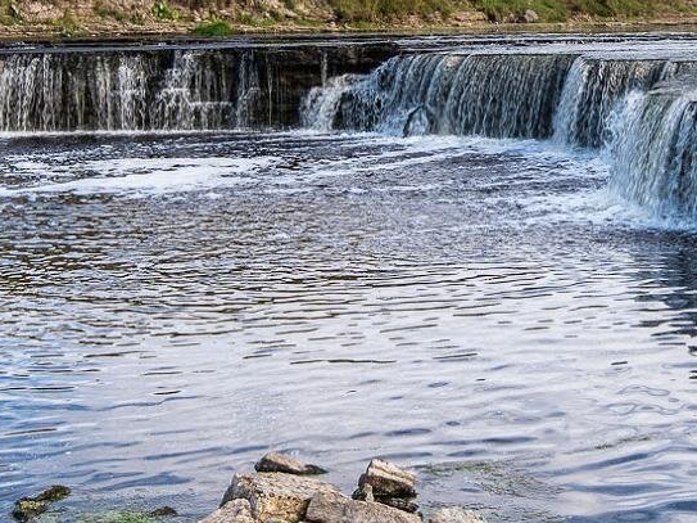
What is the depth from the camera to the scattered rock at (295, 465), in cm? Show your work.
Edges: (255, 463), (326, 469)
Real size across the view ~ 35.3 cm
Apparent size = sqrt((326 - 255)**2 + (469 - 463)**2) = 71 px
Focal length ~ 1310 px
Distance = focal length * real size / apparent size = 1310 * 35.3 / 71 = 651.3 cm
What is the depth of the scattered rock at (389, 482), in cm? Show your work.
Edges: (357, 482), (417, 482)
Real size across the view ~ 28.5 cm
Apparent size = 417 - 357 = 60 px
Distance = focal length * real size / apparent size = 1310 * 28.5 / 60 = 622.2 cm
